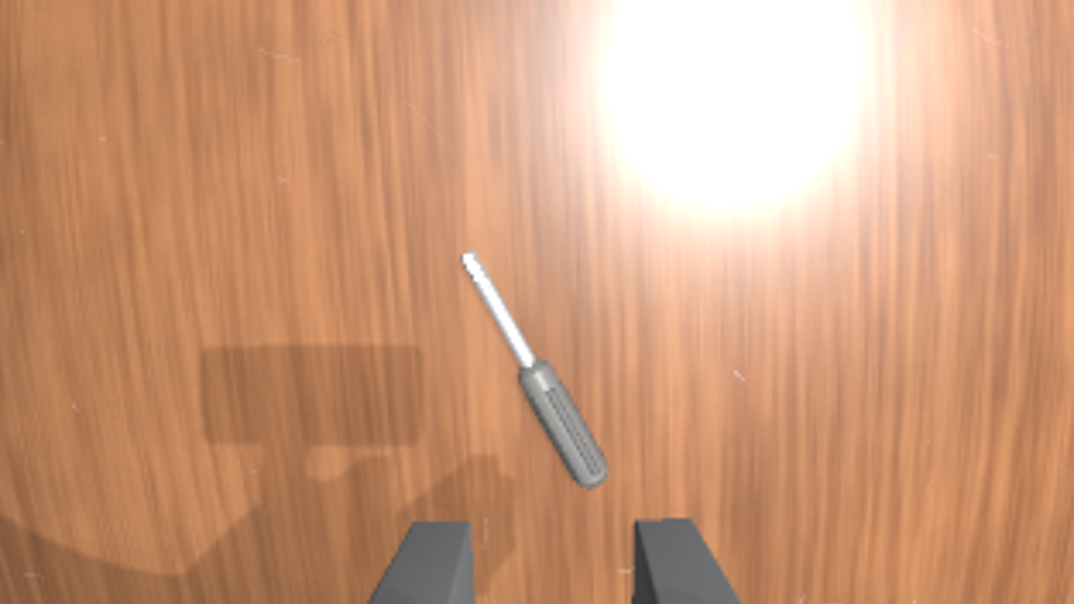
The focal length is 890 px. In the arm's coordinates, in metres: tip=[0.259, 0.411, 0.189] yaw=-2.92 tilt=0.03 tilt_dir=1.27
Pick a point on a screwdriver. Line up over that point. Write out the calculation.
Screwdriver: at (543, 389)
Going straight down, the gripper lands at: (558, 356)
Gap right in the image ≈ -0.004 m
Gap up in the image ≈ -0.008 m
Image right, in the arm's axes = (cos(yaw), sin(yaw)) = (cos(-2.92), sin(-2.92)) = (-0.976, -0.220)
Image up, in the arm's axes = (-sin(yaw), cos(yaw)) = (0.220, -0.976)
Move = gap right × image right + gap up × image up = -0.004 × (-0.976, -0.220) + (-0.008) × (0.220, -0.976) = (0.002, 0.009) m
Goal = tip + move = (0.259, 0.411) + (0.002, 0.009) = (0.261, 0.420) m
Distance to move = √(0.002² + 0.009²) = 0.009 m
Lined up to begin with (within 0.02 m)? 0.009 < 0.02, so yes
